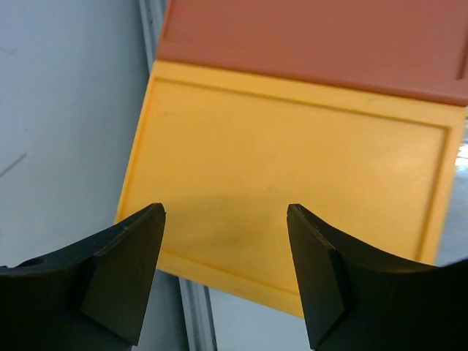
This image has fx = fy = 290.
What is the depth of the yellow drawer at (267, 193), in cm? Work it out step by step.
Real size ≈ 22.6 cm
Edge pixels: (127, 171), (442, 221)
Apparent size = sqrt((442 - 127)^2 + (221 - 171)^2) = 319 px
Distance from the camera = focal length * real size / apparent size = 290 * 22.6 / 319 = 20.5 cm
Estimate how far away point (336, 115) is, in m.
0.20
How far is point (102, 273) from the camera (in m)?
0.09
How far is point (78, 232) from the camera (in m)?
0.33
